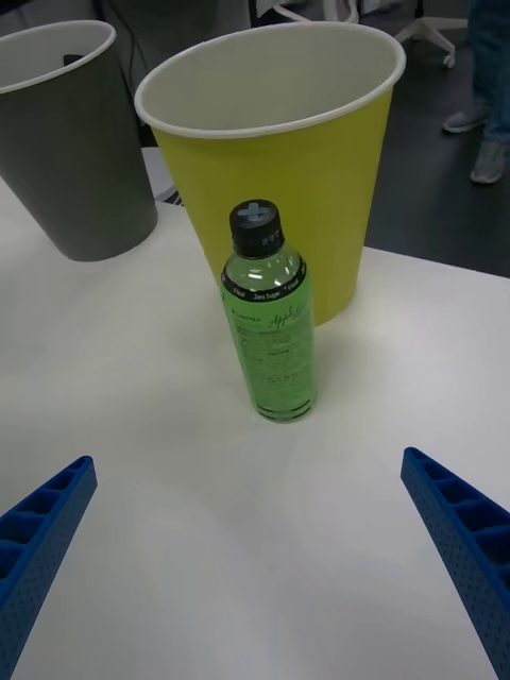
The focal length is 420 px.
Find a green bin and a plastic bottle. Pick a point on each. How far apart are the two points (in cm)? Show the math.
Green bin: at (211, 182), depth ≈ 30.7 cm
Plastic bottle: at (271, 341), depth ≈ 28.7 cm
Gap across the image ≈ 12.5 cm
Depth gap = 30.7 − 28.7 = 2.0 cm
Distance = √(gap across the image² + depth gap²) = √(12.5² + 2.0²) = 12.7 cm
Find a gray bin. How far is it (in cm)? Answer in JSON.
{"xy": [74, 159], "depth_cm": 46.2}
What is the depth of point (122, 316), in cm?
50.6
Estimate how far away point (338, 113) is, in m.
0.259
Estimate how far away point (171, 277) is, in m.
0.535
